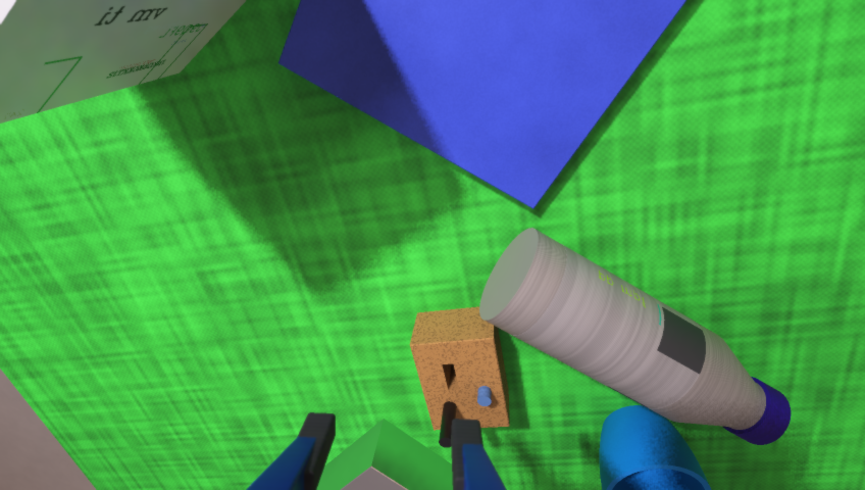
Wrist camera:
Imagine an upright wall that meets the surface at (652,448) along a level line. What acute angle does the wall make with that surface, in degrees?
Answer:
3°
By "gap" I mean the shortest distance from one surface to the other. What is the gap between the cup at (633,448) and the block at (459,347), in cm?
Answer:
5.5 centimetres
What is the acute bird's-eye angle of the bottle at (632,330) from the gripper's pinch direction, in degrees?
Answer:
27°
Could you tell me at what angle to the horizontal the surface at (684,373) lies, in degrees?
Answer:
26°
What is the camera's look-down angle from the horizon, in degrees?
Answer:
61°
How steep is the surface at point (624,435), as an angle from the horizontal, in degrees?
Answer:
81°
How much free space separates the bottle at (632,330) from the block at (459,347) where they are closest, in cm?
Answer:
0.9 centimetres
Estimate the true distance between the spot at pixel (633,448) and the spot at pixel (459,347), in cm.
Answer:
10.7 centimetres
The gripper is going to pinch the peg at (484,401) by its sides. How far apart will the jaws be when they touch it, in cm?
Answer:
0.7 centimetres
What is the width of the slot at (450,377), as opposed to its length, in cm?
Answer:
0.6 centimetres
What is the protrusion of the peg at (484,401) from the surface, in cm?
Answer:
0.7 centimetres
